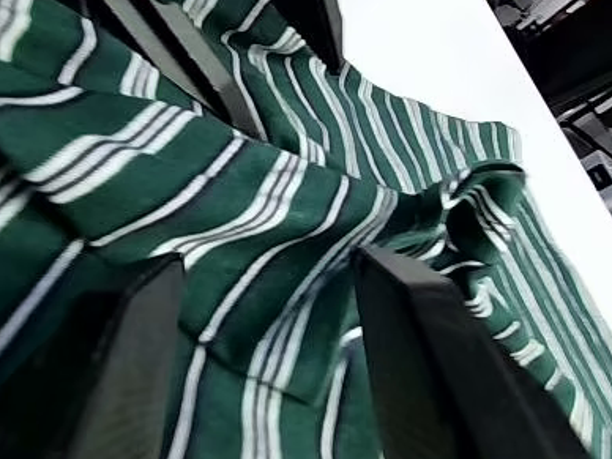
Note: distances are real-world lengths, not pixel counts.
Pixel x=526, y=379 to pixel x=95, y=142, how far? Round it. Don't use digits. ten centimetres
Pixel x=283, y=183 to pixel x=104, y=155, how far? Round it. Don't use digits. five centimetres
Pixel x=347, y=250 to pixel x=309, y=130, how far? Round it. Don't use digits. eight centimetres
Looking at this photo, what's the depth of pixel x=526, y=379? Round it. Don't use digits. six centimetres
